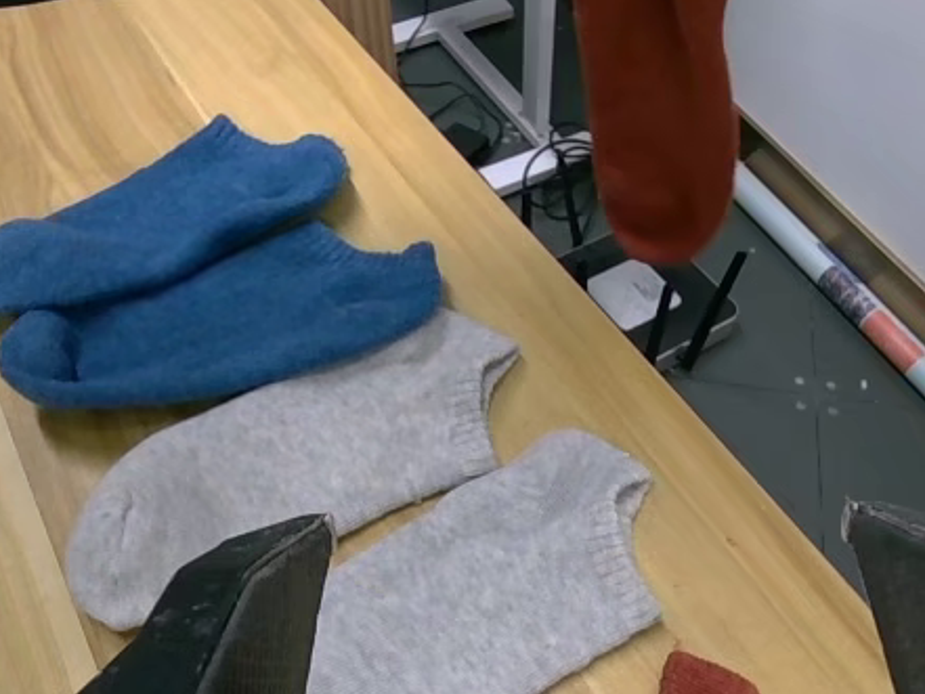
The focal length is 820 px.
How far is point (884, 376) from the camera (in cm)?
113.5
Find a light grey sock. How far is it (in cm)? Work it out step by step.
Pixel: (351, 441)
Opposite edges: (67, 565), (506, 370)
Size in pixels = sqrt((506 - 67)**2 + (565 - 370)**2) = 480 px
Physical size ~ 18.2 cm
Depth = focal length * physical size / size in pixels = 820 * 18.2 / 480 = 31.1 cm
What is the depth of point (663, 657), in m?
0.274
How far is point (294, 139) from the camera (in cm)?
43.8
